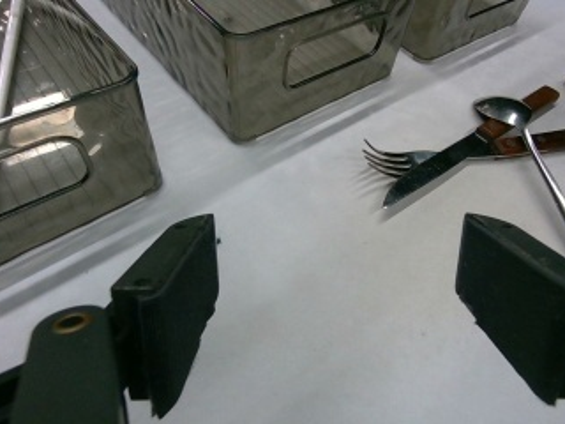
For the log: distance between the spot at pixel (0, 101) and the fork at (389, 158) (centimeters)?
25.3 cm.
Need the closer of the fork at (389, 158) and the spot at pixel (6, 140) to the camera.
The spot at pixel (6, 140).
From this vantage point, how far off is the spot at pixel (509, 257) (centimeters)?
7.6 cm.
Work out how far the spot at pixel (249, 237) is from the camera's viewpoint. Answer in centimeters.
21.4 cm.
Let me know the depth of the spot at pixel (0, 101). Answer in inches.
10.0 in.
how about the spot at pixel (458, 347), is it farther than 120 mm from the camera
Yes.
